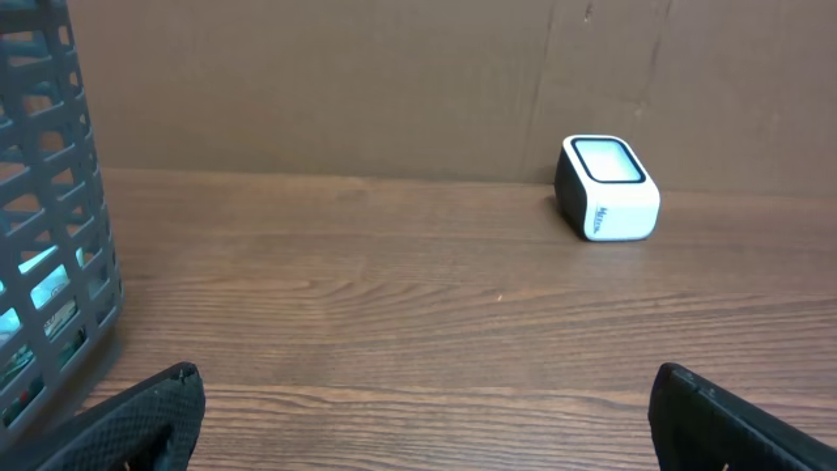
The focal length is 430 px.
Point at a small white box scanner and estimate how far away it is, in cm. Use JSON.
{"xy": [606, 189], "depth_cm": 47.2}
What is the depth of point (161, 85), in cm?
58.6
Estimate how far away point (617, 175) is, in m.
0.49
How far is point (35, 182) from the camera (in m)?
0.20
